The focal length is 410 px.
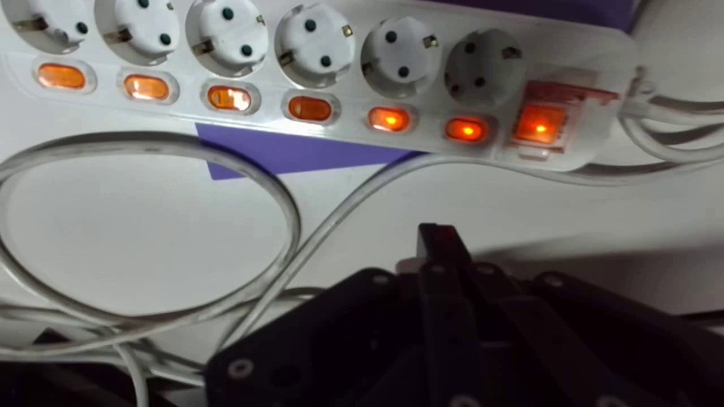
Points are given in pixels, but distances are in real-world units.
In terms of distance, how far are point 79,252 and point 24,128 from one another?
94 millimetres

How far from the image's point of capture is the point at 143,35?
21.5 cm

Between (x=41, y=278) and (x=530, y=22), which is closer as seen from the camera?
(x=530, y=22)

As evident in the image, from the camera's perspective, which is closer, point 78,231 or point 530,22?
point 530,22

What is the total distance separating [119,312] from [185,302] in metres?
0.06

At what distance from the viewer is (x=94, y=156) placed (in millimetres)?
260

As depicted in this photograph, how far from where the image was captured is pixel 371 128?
0.734ft

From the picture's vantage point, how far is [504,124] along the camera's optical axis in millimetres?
221

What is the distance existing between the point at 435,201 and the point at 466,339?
0.20m

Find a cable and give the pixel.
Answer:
(343, 210)

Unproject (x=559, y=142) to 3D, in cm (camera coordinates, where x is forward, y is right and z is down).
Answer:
(22.5, 10.5, -3.4)

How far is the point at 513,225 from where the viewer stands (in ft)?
0.97

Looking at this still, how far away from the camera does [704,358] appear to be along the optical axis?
91 millimetres

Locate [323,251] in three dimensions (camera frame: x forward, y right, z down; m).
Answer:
(0.304, -0.030, 0.034)

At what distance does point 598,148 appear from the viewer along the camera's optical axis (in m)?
0.22

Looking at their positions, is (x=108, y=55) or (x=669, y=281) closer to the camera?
(x=108, y=55)

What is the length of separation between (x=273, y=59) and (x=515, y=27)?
0.12 metres

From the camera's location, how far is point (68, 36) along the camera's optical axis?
215mm
